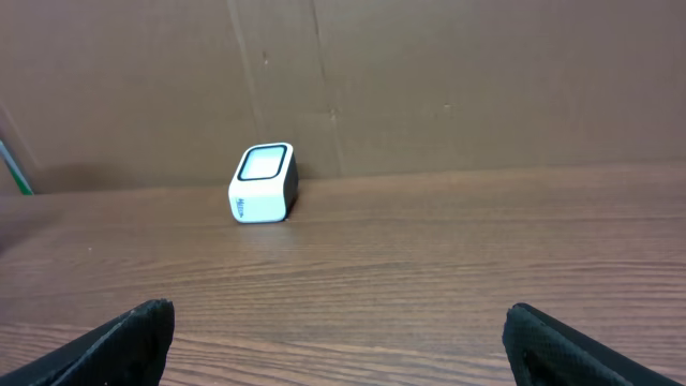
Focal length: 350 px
> need to line the fingers up with the white barcode scanner, which way, left or right?
Confirmed: left.
> What forward distance along the approach axis separates the fingertips from the white barcode scanner? [millimetres]
Around 398 mm to go.
